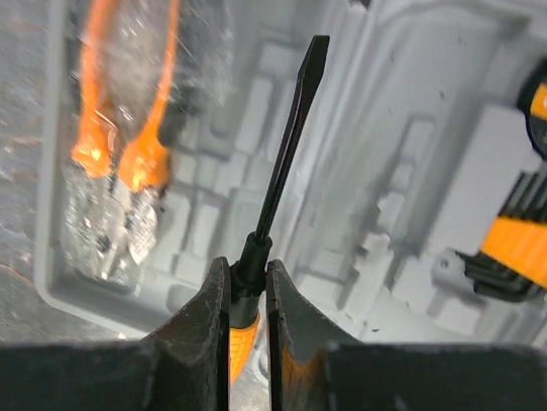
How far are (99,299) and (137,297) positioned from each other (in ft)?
0.070

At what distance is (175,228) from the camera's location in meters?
0.196

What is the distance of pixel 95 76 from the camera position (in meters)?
0.174

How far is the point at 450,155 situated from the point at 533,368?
16.0cm

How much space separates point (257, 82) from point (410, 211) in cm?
9.0

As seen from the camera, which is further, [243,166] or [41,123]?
[41,123]

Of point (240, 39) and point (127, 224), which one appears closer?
point (240, 39)

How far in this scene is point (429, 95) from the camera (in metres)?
0.175

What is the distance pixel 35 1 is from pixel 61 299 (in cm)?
15.4

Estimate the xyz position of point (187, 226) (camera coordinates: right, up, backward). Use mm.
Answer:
(-43, -11, -195)

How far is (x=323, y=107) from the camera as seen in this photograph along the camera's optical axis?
16.6 centimetres

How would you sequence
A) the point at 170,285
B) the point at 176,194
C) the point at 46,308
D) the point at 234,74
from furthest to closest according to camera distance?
the point at 46,308, the point at 170,285, the point at 176,194, the point at 234,74

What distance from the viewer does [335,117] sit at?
0.553 ft

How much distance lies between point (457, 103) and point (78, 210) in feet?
0.624

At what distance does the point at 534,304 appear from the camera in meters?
0.185

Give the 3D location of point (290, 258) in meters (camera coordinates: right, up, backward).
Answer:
(0.008, -0.026, -0.194)

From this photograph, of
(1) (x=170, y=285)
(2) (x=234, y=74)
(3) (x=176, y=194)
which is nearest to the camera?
(2) (x=234, y=74)

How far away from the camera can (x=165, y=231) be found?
0.644ft

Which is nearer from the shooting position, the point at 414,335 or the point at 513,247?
the point at 513,247

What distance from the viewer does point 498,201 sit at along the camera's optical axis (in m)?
0.172

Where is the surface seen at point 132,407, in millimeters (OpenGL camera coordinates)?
(-12, -17, -32)

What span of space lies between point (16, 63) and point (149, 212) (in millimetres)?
107

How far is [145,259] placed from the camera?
7.89 inches
